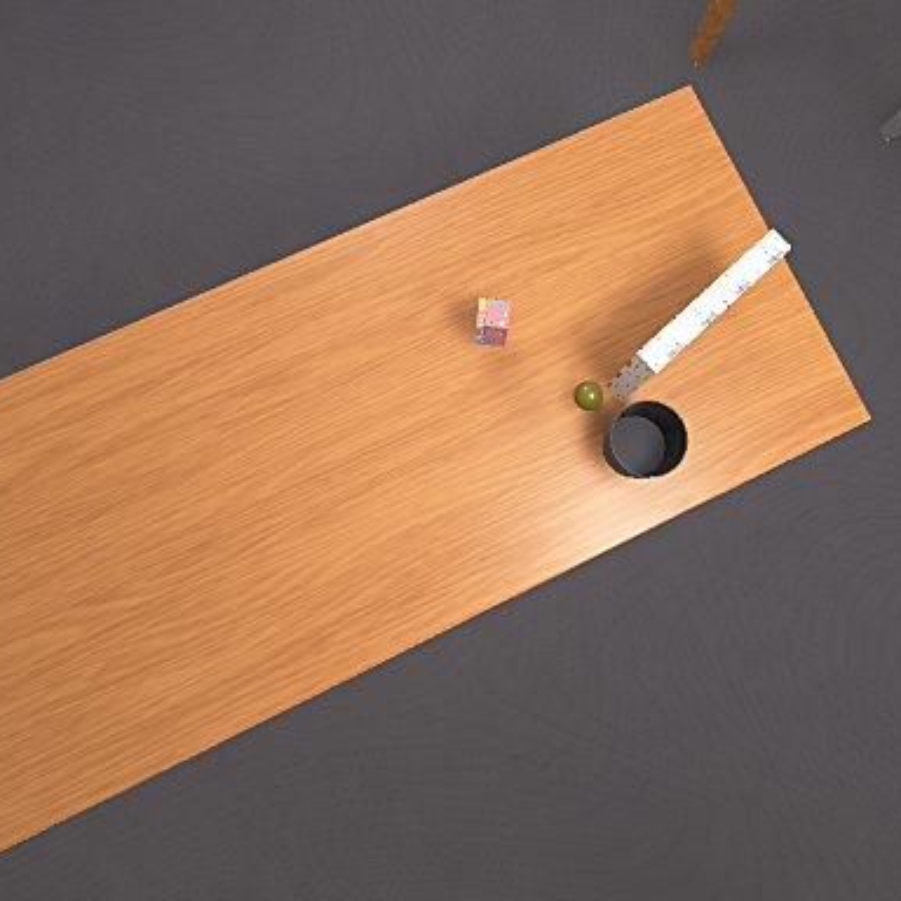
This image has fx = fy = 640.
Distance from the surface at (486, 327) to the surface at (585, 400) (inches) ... 7
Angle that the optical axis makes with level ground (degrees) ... 83
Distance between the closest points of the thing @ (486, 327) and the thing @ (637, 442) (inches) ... 8
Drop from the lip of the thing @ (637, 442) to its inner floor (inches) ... 3
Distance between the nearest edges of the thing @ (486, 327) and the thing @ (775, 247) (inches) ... 7
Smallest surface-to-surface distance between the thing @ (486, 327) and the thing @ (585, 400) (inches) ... 5
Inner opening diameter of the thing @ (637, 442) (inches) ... 4
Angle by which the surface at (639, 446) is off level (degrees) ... 0
